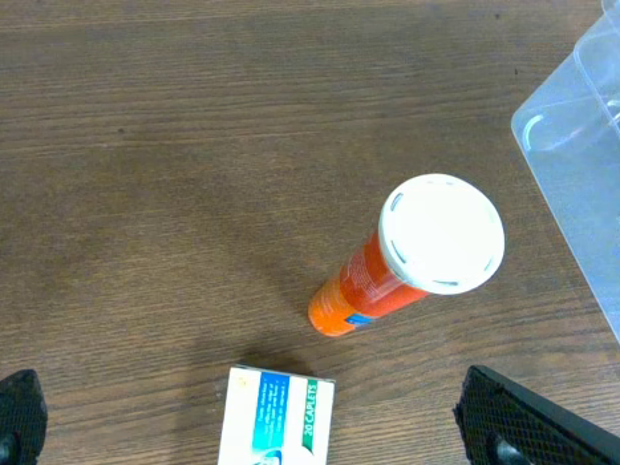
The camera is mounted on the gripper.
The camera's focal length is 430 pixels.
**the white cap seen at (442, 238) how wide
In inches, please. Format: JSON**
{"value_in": 1.4}

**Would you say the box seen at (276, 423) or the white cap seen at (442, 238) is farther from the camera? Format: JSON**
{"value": "box"}

